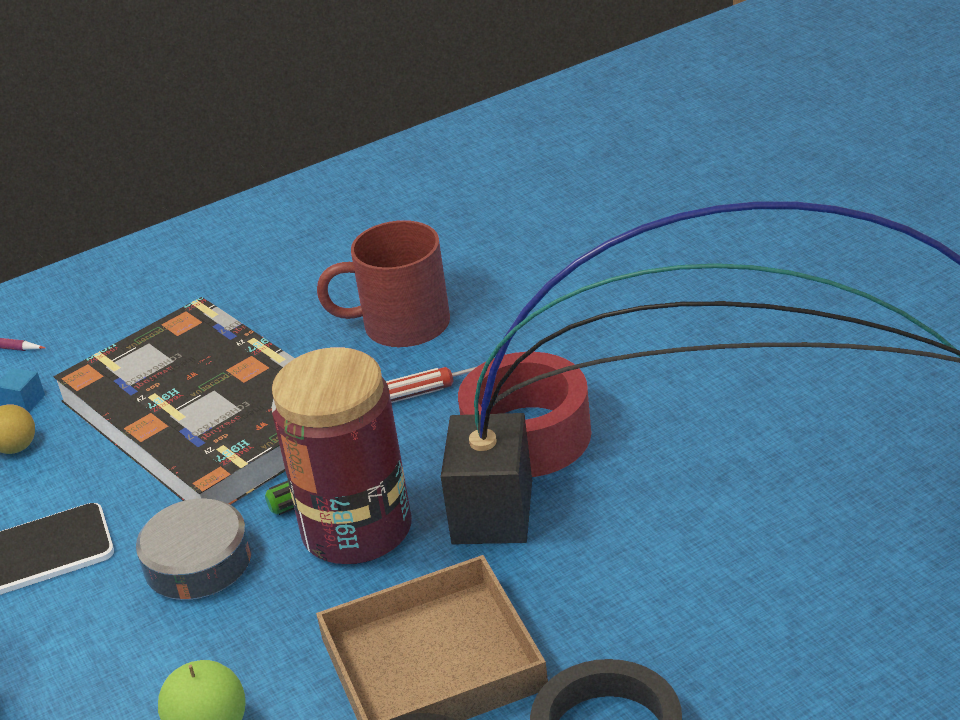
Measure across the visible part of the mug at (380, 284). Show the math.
True span ≈ 11.0 cm
Edges: (372, 227), (389, 346)
Span in pixels = √((389 - 372)² + (346 - 227)²) = 120 px
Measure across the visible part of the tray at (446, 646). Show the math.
True span ≈ 13.6 cm
Edges: (341, 683), (521, 620)
Span in pixels = √((521 - 341)² + (683 - 620)²) = 191 px
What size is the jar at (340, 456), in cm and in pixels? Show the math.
True span ≈ 16.7 cm
Edges: (321, 349), (359, 562)
Span in pixels = √((359 - 321)² + (562 - 349)²) = 216 px
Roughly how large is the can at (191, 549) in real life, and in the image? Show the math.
True span ≈ 8.3 cm
Edges: (140, 562), (247, 535)
Span in pixels = √((247 - 140)² + (562 - 535)²) = 110 px
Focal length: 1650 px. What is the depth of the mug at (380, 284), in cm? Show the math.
Distance = focal length × true span / span in pixels = 1650 × 11.0 / 120 = 151.2 cm
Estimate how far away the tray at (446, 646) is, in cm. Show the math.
Distance = focal length × true span / span in pixels = 1650 × 13.6 / 191 = 117.5 cm
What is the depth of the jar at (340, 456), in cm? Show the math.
Distance = focal length × true span / span in pixels = 1650 × 16.7 / 216 = 127.6 cm
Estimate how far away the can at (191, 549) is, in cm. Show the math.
Distance = focal length × true span / span in pixels = 1650 × 8.3 / 110 = 124.5 cm
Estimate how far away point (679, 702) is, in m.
1.103
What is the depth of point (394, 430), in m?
1.243
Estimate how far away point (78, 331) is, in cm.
157.8
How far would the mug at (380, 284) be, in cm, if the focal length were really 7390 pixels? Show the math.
Distance = focal length × true span / span in pixels = 7390 × 11.0 / 120 = 677.4 cm
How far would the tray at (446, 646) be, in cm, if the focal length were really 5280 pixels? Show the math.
Distance = focal length × true span / span in pixels = 5280 × 13.6 / 191 = 376.0 cm
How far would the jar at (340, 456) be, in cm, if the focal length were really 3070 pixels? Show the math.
Distance = focal length × true span / span in pixels = 3070 × 16.7 / 216 = 237.4 cm
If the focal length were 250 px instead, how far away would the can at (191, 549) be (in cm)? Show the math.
Distance = focal length × true span / span in pixels = 250 × 8.3 / 110 = 18.9 cm
